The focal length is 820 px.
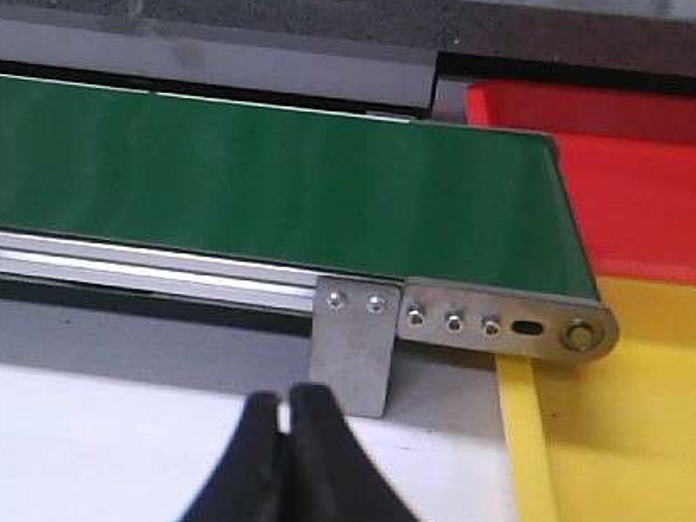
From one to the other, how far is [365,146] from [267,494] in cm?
33.9

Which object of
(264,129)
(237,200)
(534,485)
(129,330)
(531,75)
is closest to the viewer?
(534,485)

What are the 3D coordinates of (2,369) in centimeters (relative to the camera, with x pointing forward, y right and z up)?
(35.8, -15.2, -4.8)

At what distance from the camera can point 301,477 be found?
0.300 ft

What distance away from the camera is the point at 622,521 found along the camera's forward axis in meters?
0.319

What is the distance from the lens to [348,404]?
0.351 m

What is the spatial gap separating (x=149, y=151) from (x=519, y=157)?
7.21 inches

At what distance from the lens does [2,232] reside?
324 mm

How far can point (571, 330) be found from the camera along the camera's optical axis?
1.048 ft

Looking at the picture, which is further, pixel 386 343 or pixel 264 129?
pixel 264 129

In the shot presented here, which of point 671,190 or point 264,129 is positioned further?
point 671,190

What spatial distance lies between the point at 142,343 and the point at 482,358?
0.158 metres

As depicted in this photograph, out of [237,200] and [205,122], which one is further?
[205,122]

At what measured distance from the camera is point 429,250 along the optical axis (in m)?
0.339

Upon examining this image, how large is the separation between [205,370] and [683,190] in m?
0.350

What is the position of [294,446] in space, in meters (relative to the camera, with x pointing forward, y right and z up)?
(0.097, -0.006, -0.022)

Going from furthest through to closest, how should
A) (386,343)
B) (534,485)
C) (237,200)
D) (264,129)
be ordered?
(264,129) > (237,200) > (386,343) > (534,485)

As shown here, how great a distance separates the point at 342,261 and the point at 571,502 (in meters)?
0.125

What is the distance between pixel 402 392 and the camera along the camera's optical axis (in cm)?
37.0

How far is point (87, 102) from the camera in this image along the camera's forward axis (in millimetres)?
431

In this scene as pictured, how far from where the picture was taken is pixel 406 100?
0.625m

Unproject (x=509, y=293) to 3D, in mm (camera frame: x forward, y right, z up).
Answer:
(317, 60, -12)

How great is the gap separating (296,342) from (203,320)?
0.154ft
